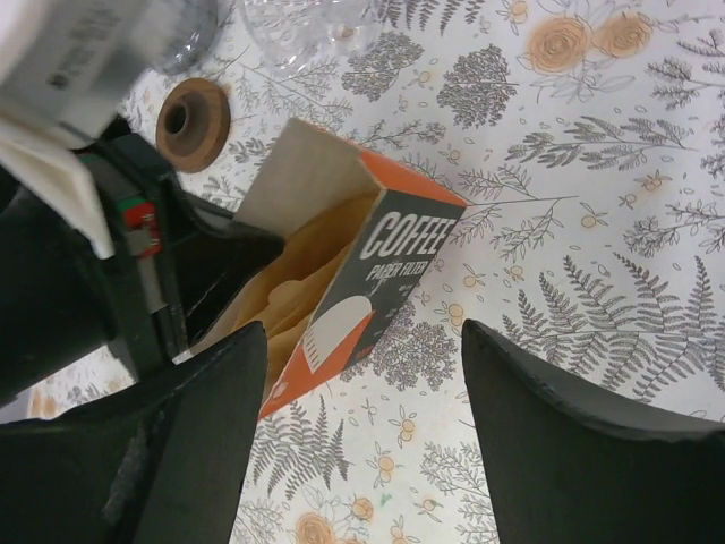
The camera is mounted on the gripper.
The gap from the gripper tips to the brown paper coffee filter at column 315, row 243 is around 11cm.
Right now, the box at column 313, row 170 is 10cm from the gripper tips.
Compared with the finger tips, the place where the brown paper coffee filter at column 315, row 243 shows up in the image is higher.
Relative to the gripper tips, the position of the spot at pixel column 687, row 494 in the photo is lower.
